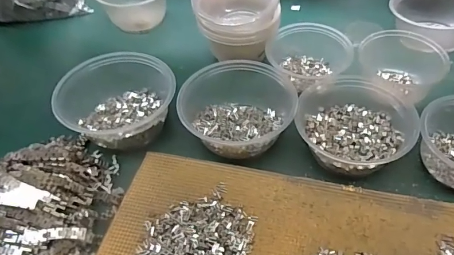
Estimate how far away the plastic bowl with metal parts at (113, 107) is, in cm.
46.8
